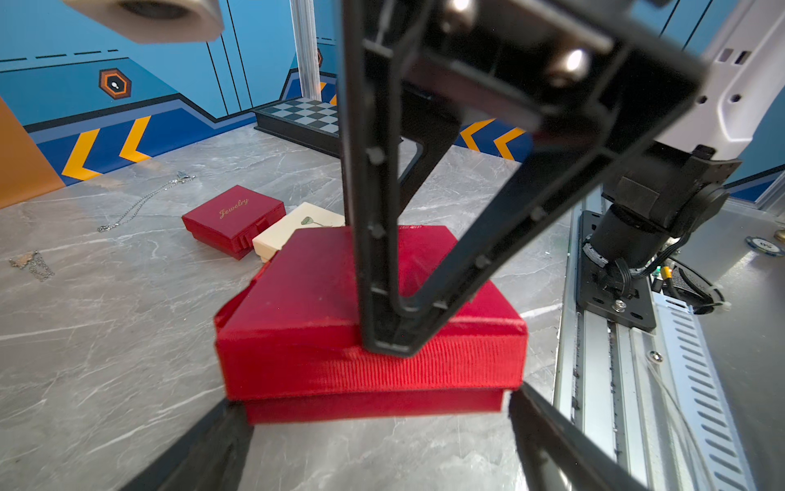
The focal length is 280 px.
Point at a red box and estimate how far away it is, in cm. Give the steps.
Location: (241, 212)
Endpoints: (207, 243), (255, 192)
Size in pixels = √((255 - 207)² + (243 - 192)²) = 70 px
Physical size ≈ 8.5 cm
Depth = focal length × physical size / size in pixels = 280 × 8.5 / 70 = 34.0 cm
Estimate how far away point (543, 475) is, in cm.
8.0
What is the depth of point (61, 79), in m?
0.425
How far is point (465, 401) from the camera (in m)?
0.086
